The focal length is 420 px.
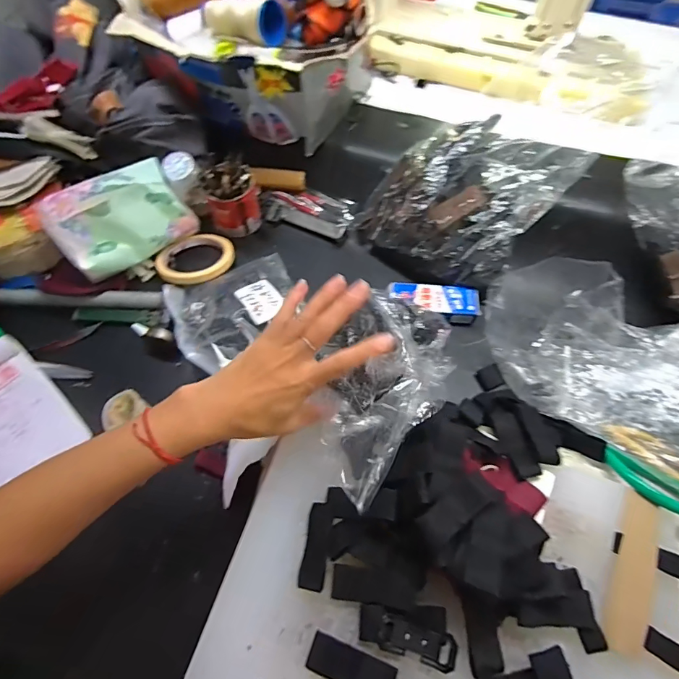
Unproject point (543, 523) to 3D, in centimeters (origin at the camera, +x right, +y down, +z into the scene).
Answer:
(17.9, 16.1, 36.4)

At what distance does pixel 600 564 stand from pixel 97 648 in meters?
0.433

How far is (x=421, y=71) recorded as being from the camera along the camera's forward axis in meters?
0.631

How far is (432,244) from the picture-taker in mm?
505

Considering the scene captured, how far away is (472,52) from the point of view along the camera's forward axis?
622 mm

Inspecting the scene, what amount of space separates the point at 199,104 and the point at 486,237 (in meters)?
0.384

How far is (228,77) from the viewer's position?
0.469 m

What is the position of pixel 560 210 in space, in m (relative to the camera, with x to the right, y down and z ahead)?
(0.270, -0.157, 0.511)

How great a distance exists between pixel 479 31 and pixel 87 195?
614 mm

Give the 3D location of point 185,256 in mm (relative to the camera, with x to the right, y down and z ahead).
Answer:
(-202, -109, 548)

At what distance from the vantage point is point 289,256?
1.912 ft

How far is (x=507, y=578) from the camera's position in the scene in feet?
1.005

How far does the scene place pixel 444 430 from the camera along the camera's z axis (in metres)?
0.357

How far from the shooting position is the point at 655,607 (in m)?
0.336

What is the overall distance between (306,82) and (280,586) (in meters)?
0.511

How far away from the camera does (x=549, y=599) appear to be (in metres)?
0.313

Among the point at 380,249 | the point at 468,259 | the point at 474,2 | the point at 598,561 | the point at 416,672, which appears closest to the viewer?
the point at 416,672

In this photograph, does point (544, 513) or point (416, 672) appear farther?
point (544, 513)

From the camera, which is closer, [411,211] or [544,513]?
[544,513]

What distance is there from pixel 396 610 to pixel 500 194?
0.433 metres

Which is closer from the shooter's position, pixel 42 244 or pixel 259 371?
pixel 259 371

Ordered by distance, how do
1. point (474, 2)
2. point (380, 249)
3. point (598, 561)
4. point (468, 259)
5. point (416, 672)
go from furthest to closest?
point (474, 2) > point (380, 249) > point (468, 259) > point (598, 561) > point (416, 672)

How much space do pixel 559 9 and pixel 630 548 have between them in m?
0.695
